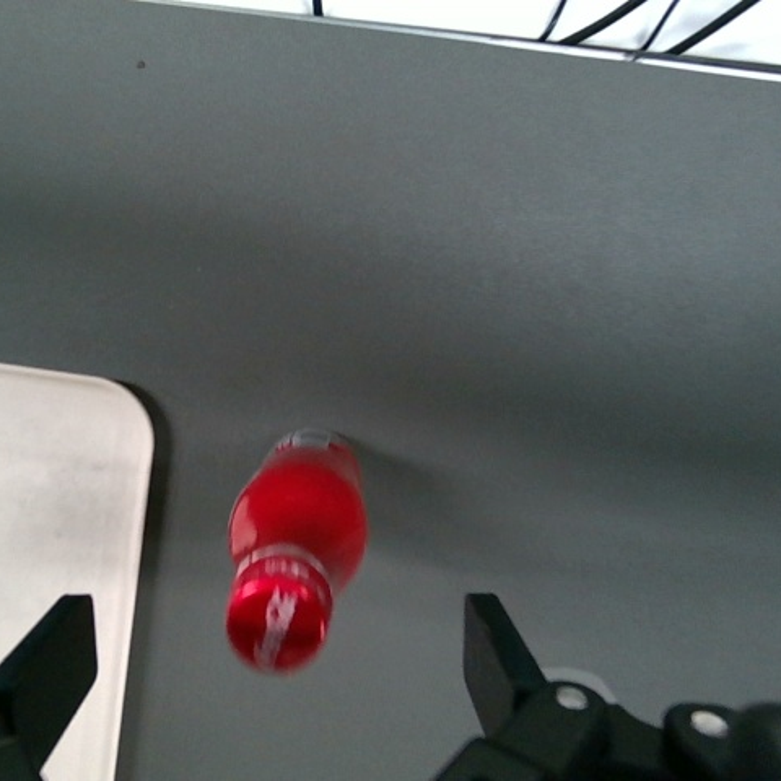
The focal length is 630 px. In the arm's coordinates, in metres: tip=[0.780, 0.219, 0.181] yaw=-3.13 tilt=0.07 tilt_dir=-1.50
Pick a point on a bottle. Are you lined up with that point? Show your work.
Bottle: pixel (292, 545)
Going straight down, the gripper lands at: (274, 593)
Offset right in the picture ≈ 0.004 m
Offset up in the picture ≈ 0.008 m
Picture right, in the arm's axes = (cos(yaw), sin(yaw)) = (cos(-3.13), sin(-3.13)) = (-1.000, -0.012)
Picture up, in the arm's axes = (-sin(yaw), cos(yaw)) = (0.012, -1.000)
Move = offset right × picture right + offset up × picture up = 0.004 × (-1.000, -0.012) + 0.008 × (0.012, -1.000) = (-0.004, -0.008) m
Goal = tip + move = (0.780, 0.219) + (-0.004, -0.008) = (0.776, 0.211) m
Distance to move = √((-0.004)² + (-0.008)²) = 0.009 m
Lined up (within 0.02 m)? 0.009 < 0.02, so yes
